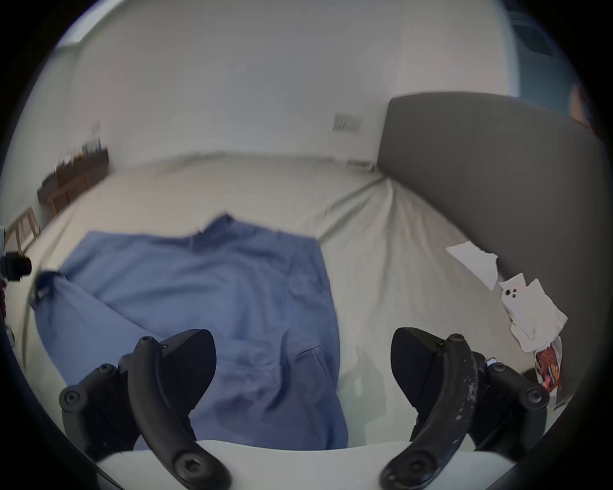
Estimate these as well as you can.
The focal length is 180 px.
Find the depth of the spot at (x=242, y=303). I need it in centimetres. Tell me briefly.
Relative to the camera, the spot at (x=242, y=303) sits at a depth of 21.2cm.
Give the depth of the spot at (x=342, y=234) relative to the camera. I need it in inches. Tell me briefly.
From the viewpoint of this photo, the spot at (x=342, y=234) is 14.2in away.
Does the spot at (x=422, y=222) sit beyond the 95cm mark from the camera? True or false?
False
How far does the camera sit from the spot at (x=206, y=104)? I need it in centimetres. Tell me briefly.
The range from the camera to the spot at (x=206, y=104) is 79.7cm.
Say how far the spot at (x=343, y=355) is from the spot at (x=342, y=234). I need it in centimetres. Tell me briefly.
As the crow flies, the spot at (x=343, y=355) to the spot at (x=342, y=234) is 23.8cm.
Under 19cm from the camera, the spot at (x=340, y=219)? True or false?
False
